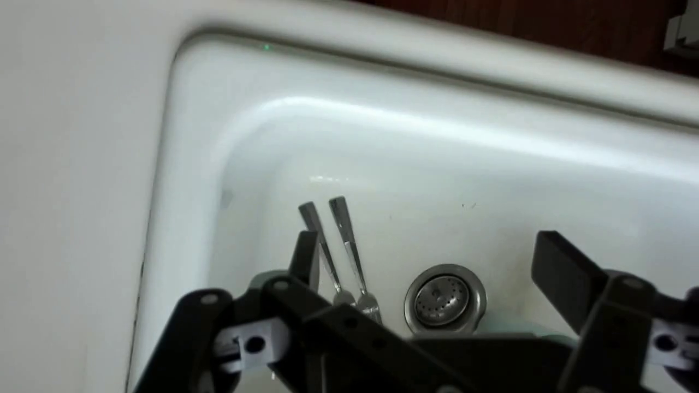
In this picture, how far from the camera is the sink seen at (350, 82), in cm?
Roughly 28.7cm
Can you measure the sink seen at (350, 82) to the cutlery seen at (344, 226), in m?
Roughly 0.236m
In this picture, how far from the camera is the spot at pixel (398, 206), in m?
Roughly 0.499m
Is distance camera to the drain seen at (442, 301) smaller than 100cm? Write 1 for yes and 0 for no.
1
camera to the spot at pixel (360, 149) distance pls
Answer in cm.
Roughly 46.7cm
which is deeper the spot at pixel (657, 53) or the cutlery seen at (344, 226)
The spot at pixel (657, 53)
